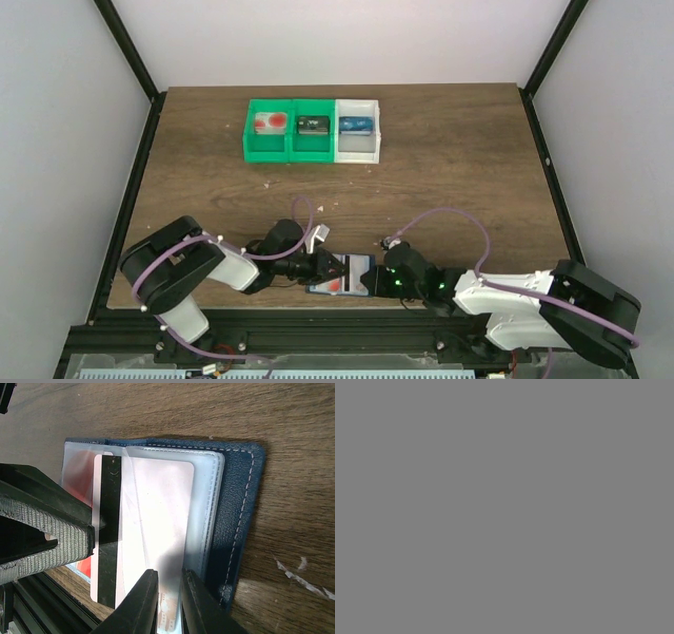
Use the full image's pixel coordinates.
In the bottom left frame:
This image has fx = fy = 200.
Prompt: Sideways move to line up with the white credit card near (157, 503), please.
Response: left 0.6 centimeters

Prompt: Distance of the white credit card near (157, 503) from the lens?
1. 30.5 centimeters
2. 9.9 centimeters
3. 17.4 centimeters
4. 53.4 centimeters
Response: 2

